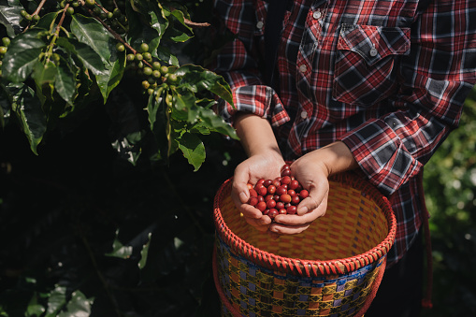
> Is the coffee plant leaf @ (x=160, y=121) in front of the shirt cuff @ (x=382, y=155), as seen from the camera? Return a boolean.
true
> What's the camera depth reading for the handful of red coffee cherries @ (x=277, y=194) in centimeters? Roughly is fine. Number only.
118
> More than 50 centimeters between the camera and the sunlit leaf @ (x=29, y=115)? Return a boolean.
true
